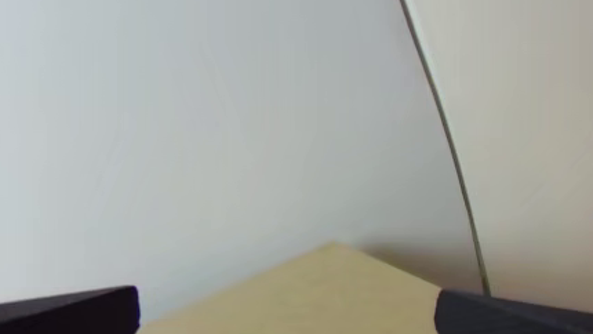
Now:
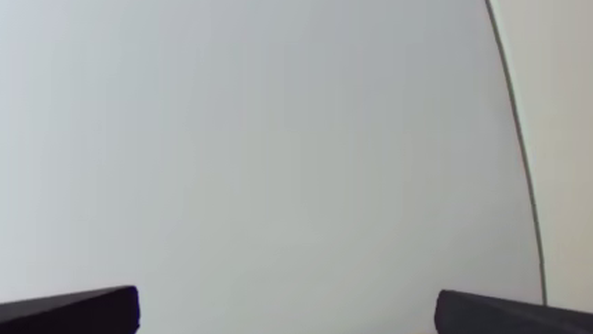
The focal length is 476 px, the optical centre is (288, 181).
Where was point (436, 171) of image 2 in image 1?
[332, 86]
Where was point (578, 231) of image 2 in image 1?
[496, 142]
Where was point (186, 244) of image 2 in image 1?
[82, 181]
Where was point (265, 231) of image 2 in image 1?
[159, 159]
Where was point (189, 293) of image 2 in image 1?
[90, 232]
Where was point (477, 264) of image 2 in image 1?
[390, 179]
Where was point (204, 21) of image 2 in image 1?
out of view
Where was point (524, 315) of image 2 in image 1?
on the gripper
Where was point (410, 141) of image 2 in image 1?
[300, 57]
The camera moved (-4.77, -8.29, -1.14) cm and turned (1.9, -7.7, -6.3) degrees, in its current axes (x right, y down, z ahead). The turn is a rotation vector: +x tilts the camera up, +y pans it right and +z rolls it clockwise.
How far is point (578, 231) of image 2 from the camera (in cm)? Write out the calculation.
Match in image 1: (496, 142)
Lens distortion: too large to triangulate
Estimated depth: about 70.4 cm
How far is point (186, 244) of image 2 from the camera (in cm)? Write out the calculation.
Match in image 1: (82, 181)
Lens distortion: too large to triangulate
Estimated depth: about 57.1 cm
